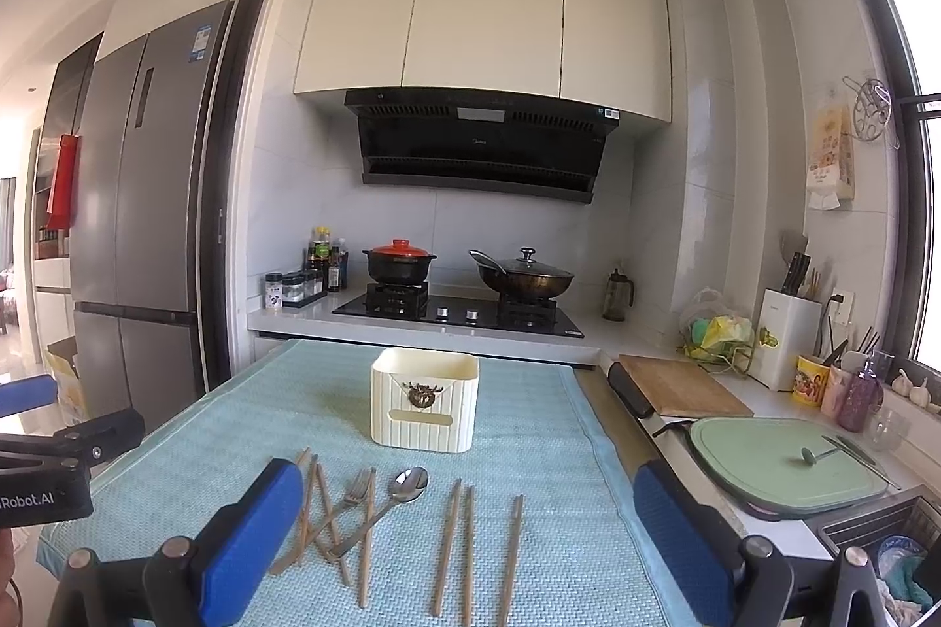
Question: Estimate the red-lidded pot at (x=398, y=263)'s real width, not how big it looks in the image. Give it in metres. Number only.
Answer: 0.201

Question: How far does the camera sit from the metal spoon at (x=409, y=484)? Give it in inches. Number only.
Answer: 19.3

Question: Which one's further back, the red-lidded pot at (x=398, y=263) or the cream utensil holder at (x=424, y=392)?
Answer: red-lidded pot

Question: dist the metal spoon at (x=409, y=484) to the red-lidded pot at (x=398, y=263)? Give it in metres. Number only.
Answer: 0.875

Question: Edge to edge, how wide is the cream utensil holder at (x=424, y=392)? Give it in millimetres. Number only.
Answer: 154

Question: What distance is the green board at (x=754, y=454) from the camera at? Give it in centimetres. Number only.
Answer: 47.3

